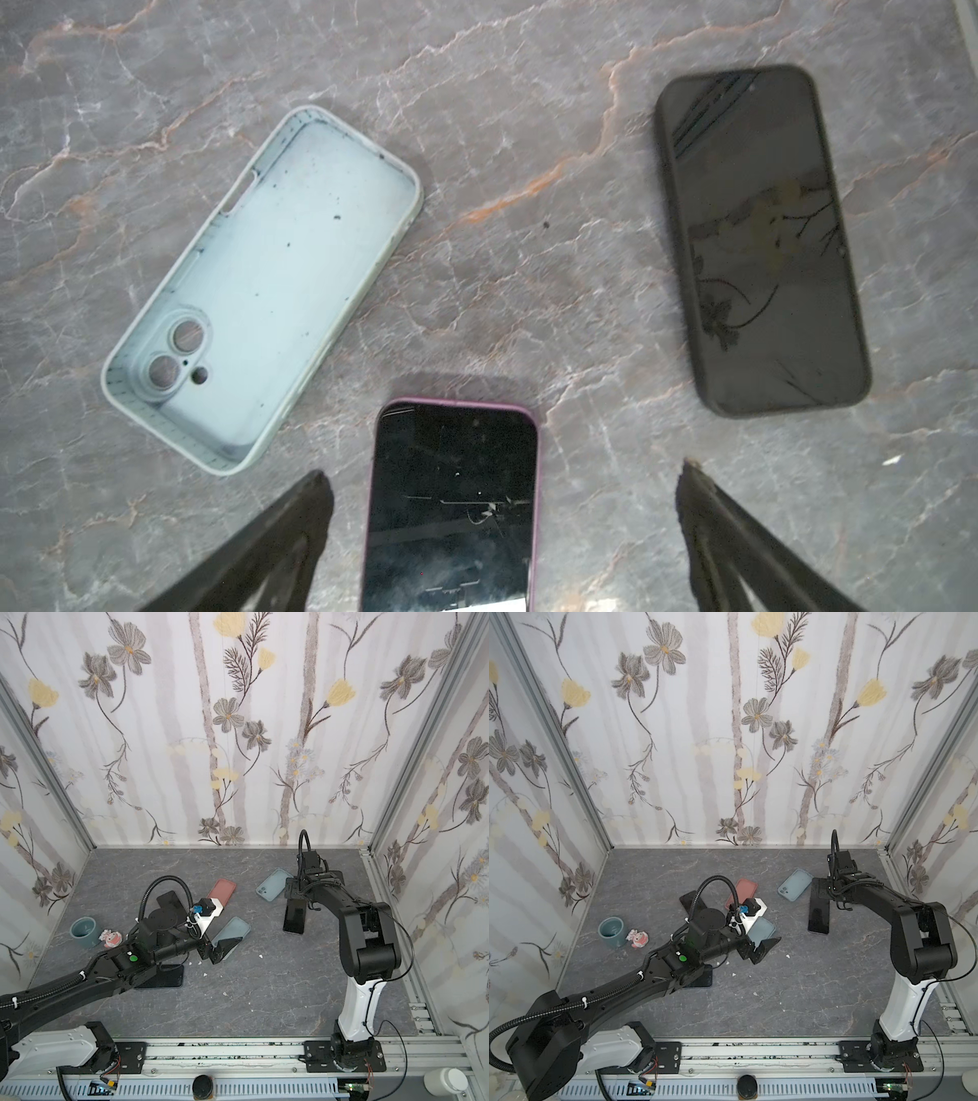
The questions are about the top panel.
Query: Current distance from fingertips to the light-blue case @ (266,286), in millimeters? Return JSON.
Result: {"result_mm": 138}
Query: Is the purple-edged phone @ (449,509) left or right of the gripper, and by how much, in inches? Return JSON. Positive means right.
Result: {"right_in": -0.8}
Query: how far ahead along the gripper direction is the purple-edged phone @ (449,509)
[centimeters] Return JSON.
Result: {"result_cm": 3.1}
